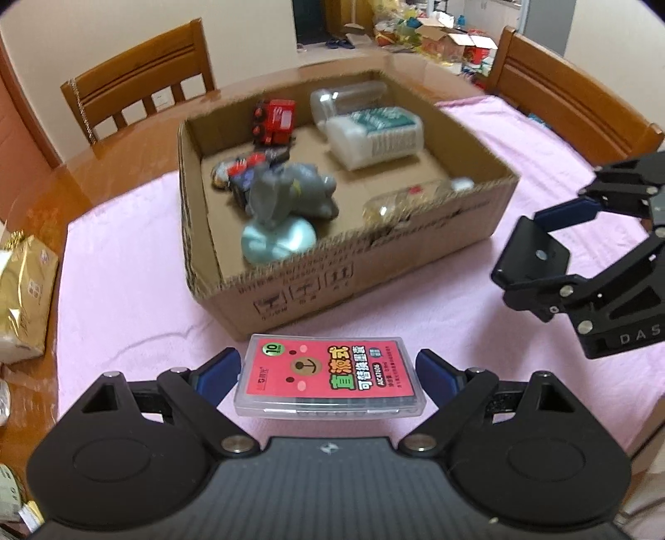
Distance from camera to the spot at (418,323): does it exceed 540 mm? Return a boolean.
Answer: false
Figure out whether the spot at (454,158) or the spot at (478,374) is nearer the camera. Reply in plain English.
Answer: It's the spot at (478,374).
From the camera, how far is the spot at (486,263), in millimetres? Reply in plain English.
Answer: It's about 251 mm away.
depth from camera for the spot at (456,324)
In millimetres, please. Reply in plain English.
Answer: Maybe 223 mm.
